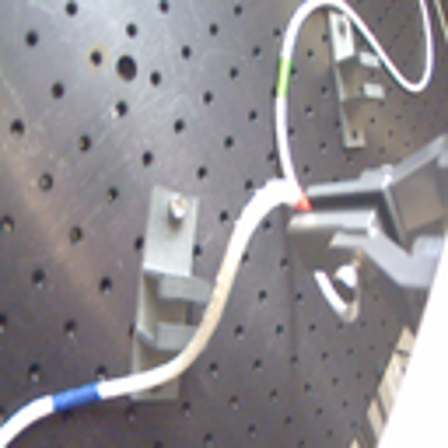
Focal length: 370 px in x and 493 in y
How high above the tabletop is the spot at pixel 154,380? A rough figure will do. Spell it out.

two centimetres

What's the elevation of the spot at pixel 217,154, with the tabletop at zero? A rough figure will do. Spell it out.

zero centimetres

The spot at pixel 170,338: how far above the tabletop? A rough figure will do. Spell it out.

three centimetres

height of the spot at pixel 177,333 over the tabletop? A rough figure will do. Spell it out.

three centimetres

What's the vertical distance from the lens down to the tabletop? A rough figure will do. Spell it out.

eighteen centimetres

